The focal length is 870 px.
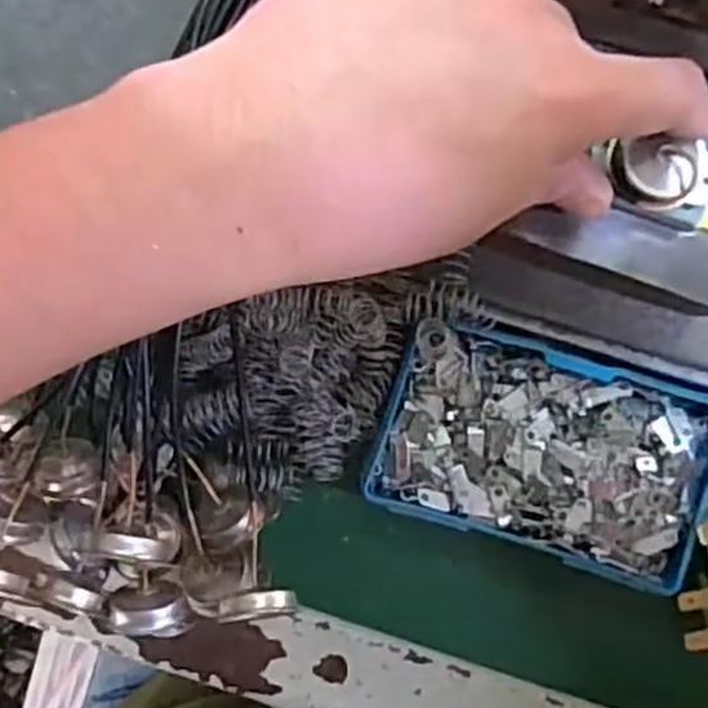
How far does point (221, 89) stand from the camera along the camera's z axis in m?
0.184

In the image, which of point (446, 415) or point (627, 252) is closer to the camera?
point (627, 252)

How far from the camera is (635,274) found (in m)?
0.282

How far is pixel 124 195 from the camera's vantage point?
0.567 feet

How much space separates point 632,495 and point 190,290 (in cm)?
19.5

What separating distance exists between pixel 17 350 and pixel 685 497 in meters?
0.236

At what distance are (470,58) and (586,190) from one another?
8.0 cm

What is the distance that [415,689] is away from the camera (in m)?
0.335

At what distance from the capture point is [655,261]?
0.281m

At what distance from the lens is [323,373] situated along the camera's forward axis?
11.91 inches

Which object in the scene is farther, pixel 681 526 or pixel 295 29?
pixel 681 526

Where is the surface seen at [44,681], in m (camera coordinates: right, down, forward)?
(-0.268, 0.284, 0.730)

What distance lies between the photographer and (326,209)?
0.611ft

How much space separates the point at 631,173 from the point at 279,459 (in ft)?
0.504

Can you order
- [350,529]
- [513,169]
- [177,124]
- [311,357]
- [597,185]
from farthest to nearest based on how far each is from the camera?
[350,529] → [311,357] → [597,185] → [513,169] → [177,124]

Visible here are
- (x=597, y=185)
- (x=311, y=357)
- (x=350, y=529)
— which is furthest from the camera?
(x=350, y=529)

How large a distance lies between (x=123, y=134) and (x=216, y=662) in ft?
0.742

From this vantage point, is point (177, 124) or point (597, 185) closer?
point (177, 124)

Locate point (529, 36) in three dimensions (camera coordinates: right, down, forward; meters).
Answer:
(0.039, -0.071, 0.202)

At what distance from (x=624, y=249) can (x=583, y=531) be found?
10.0 centimetres

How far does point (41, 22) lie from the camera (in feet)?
0.967

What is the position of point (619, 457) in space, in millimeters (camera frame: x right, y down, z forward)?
(91, 36, 316)

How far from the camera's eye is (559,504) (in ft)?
1.035
